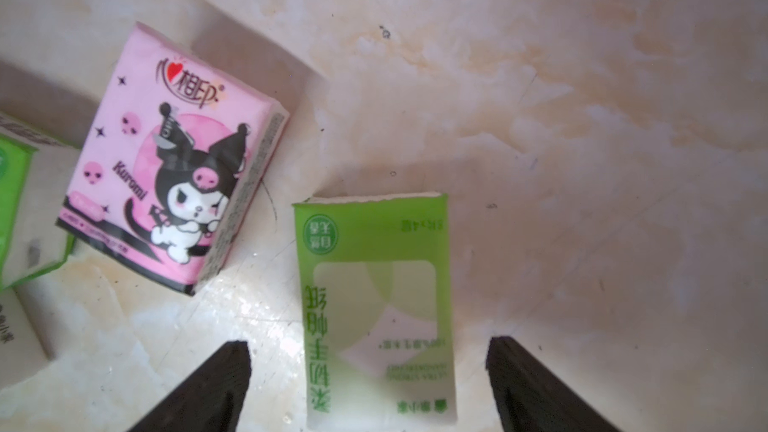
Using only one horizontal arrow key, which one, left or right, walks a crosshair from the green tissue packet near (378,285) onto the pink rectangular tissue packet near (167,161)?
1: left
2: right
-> 1
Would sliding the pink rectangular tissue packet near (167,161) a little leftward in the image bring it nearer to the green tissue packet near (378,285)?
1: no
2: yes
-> 1
